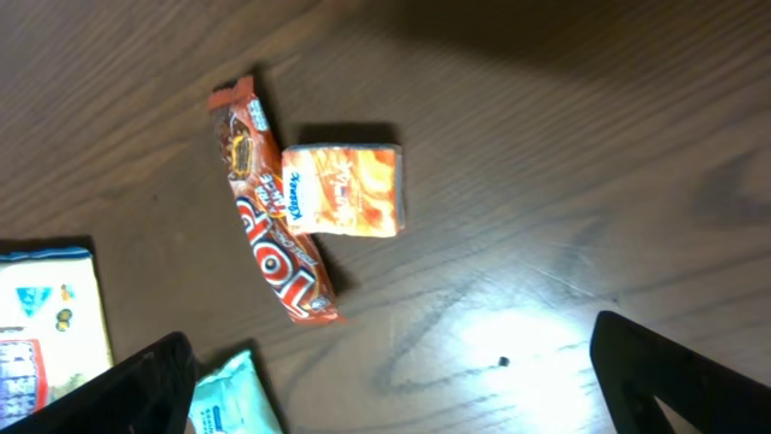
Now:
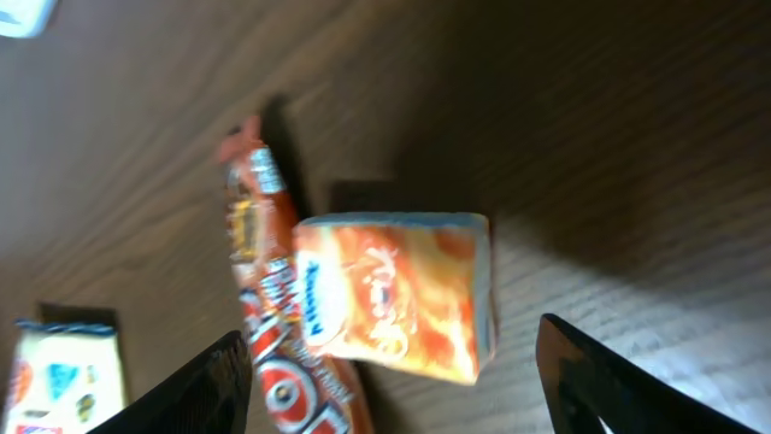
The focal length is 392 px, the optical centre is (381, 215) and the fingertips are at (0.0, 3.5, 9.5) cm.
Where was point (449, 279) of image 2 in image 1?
[382, 177]
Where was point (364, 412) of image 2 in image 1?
[325, 273]
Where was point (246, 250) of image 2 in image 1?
[238, 170]
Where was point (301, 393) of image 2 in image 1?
[283, 262]
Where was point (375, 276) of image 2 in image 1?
[337, 179]
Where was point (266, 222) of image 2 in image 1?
[258, 150]
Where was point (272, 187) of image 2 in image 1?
[262, 126]
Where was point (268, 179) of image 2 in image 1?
[259, 120]
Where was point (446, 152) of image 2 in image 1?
[378, 107]
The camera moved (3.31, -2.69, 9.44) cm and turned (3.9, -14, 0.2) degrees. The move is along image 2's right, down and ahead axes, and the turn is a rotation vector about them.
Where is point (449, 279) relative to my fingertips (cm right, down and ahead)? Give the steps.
Match in image 1: (382, 177)
Lens distortion: small
Corrected for the turn = (382, 177) rotated by (-3.9, 14, -0.2) degrees = (480, 203)
Parallax in y = 203 − 279 = -76 px
Pixels from centre = 203 − 215 = -12 px
Depth = (focal length × move down − pixels from centre × move ahead) / parallax = (392 × (-2.69) − (-12) × 9.44) / (-76) = (-1054.48 − (-113.28)) / (-76) = -941.2 / (-76) = 12.4 cm
Right of the camera = (x − centre x) × depth / focal length = (449 − 381) × 12.4 / 392 = 2.2 cm
Down from the camera = (y − centre y) × depth / focal length = (279 − 215) × 12.4 / 392 = 2.0 cm
Offset = (right, down, depth) − fingertips = (2.2, 2.0, 12.4) − (0.0, 3.5, 9.5) = (2.2, -1.5, 2.9) cm
Would closing now pinch that exact spot? no
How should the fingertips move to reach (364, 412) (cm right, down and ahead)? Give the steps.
Match in image 1: (325, 273)
Lens distortion: small
Corrected for the turn = (325, 273) rotated by (-3.9, 14, -0.2) degrees = (421, 300)
Parallax in y = 300 − 412 = -112 px
Pixels from centre = 300 − 215 = 85 px
Depth = (focal length × move down − pixels from centre × move ahead) / parallax = (392 × (-2.69) − 85 × 9.44) / (-112) = (-1054.48 − 802.4) / (-112) = -1856.88 / (-112) = 16.6 cm
Right of the camera = (x − centre x) × depth / focal length = (364 − 381) × 16.6 / 392 = -0.7 cm
Down from the camera = (y − centre y) × depth / focal length = (412 − 215) × 16.6 / 392 = 8.3 cm
Offset = (right, down, depth) − fingertips = (-0.7, 8.3, 16.6) − (0.0, 3.5, 9.5) = (-0.7, 4.8, 7.1) cm
Would closing now pinch that exact spot? no
